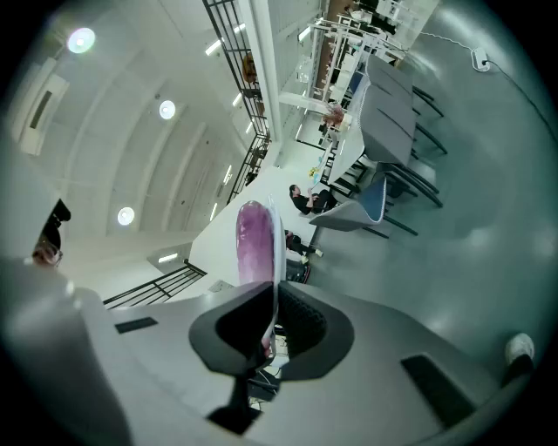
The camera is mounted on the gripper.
How much more distant than the surface at (x=283, y=130) is the surface at (x=221, y=147), in m?
Answer: 1.26
Camera-to-surface at (x=199, y=200) range, in m?
Answer: 6.73
So how far away from us is the surface at (x=193, y=175) in this picture, in m?
Answer: 5.68
Can you tell how far the surface at (x=183, y=289) is from the camera, in m?
Answer: 2.94
The surface at (x=199, y=223) — depth, in m?
Answer: 7.38
Please report the distance between the lens and the surface at (x=213, y=182). Use m.
Answer: 7.18
What is the Euclidean distance between the surface at (x=221, y=147) and the surface at (x=283, y=130), in m?
Answer: 3.66
